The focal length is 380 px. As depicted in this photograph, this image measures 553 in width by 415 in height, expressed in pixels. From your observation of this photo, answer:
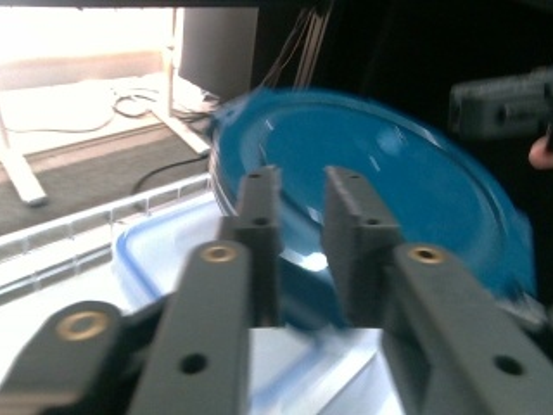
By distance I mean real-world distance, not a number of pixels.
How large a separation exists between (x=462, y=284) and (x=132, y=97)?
2285 mm

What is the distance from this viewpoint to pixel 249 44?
1.716 m

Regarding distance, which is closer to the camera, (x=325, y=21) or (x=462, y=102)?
(x=462, y=102)

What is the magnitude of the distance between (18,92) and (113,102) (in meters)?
0.443

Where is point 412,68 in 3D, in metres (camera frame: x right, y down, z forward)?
(0.449, -0.461, 1.238)

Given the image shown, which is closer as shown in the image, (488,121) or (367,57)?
(488,121)

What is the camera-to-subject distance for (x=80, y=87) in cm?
205.2

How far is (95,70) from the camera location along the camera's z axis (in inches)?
81.96

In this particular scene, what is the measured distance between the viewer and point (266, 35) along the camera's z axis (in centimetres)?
154.1

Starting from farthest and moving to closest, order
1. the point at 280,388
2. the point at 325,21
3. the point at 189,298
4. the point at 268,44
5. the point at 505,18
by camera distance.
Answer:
the point at 268,44
the point at 325,21
the point at 505,18
the point at 280,388
the point at 189,298

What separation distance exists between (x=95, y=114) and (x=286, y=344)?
1.811 meters

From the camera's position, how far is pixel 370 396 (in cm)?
45.1

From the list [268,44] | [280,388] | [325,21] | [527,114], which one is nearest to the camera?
[527,114]

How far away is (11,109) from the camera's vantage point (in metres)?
1.757

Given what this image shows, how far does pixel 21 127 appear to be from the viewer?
65.91 inches

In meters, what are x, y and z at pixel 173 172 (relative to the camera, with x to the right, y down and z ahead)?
(-0.467, -0.161, 1.703)

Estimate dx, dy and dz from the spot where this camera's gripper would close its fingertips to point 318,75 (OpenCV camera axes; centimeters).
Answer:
(15.1, -50.7, 131.9)

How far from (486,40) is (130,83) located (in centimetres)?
187.1

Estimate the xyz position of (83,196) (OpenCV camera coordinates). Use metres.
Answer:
(-0.756, -0.044, 1.466)

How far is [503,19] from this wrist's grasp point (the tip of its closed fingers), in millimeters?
1207

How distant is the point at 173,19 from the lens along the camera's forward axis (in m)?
1.834

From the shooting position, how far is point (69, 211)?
1.390 meters

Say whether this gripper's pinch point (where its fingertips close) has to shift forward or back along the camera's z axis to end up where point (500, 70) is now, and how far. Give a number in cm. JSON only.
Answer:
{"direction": "forward", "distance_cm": 95.0}

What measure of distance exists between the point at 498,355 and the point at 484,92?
0.198m

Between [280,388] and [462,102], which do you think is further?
[280,388]

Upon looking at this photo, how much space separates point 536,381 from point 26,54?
176.9cm

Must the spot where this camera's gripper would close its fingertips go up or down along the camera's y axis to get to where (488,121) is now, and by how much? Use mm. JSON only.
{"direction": "up", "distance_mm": 47}
